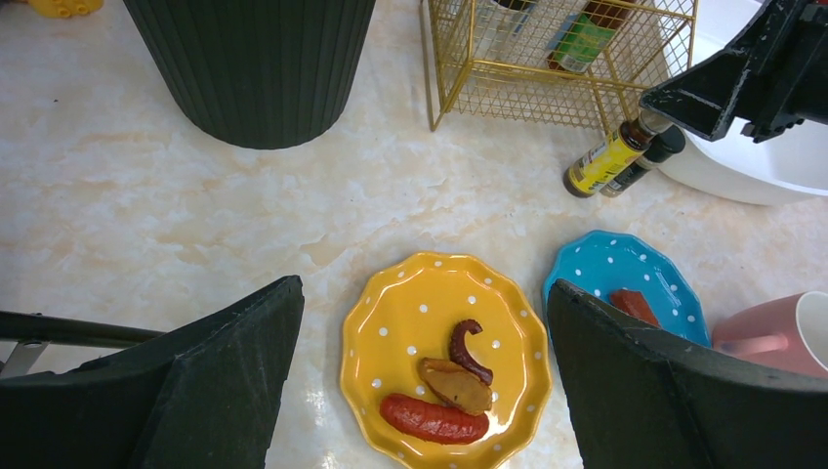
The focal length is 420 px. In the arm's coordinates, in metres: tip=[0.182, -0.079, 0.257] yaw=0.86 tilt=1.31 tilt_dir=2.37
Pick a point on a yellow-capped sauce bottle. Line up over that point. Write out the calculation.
Yellow-capped sauce bottle: at (613, 155)
Spot straight below the gripper: (351, 371)
Gap right in the picture: about 0.250 m
Gap up in the picture: about 0.217 m
Picture right, in the arm's axes = (cos(yaw), sin(yaw)) = (cos(0.86), sin(0.86)) = (0.652, 0.758)
Picture up, in the arm's axes = (-sin(yaw), cos(yaw)) = (-0.758, 0.652)
Move = gap right * picture right + gap up * picture up = 0.250 * (0.652, 0.758) + 0.217 * (-0.758, 0.652) = (-0.001, 0.331) m
New position = tip + move = (0.182, -0.079) + (-0.001, 0.331) = (0.181, 0.252) m
Distance to move = sqrt((-0.001)^2 + 0.331^2) = 0.331 m
Lined up already (within 0.02 m)? 0.331 >= 0.02, so no
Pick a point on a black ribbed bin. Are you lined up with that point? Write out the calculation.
Black ribbed bin: at (257, 58)
Spot straight below the gripper: (351, 371)
Gap right in the picture: about -0.098 m
Gap up in the picture: about 0.201 m
Picture right, in the arm's axes = (cos(yaw), sin(yaw)) = (cos(0.86), sin(0.86)) = (0.652, 0.758)
Picture up, in the arm's axes = (-sin(yaw), cos(yaw)) = (-0.758, 0.652)
Move = gap right * picture right + gap up * picture up = -0.098 * (0.652, 0.758) + 0.201 * (-0.758, 0.652) = (-0.216, 0.057) m
New position = tip + move = (0.182, -0.079) + (-0.216, 0.057) = (-0.034, -0.022) m
Distance to move = sqrt((-0.216)^2 + 0.057^2) = 0.223 m
Lined up (within 0.02 m)? 0.223 >= 0.02, so no
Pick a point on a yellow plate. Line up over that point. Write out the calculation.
Yellow plate: at (440, 288)
Spot straight below the gripper: (351, 371)
Gap right in the picture: about 0.081 m
Gap up in the picture: about 0.081 m
Picture right, in the arm's axes = (cos(yaw), sin(yaw)) = (cos(0.86), sin(0.86)) = (0.652, 0.758)
Picture up, in the arm's axes = (-sin(yaw), cos(yaw)) = (-0.758, 0.652)
Move = gap right * picture right + gap up * picture up = 0.081 * (0.652, 0.758) + 0.081 * (-0.758, 0.652) = (-0.009, 0.114) m
New position = tip + move = (0.182, -0.079) + (-0.009, 0.114) = (0.173, 0.035) m
Distance to move = sqrt((-0.009)^2 + 0.114^2) = 0.114 m
Lined up already (within 0.02 m)? 0.114 >= 0.02, so no
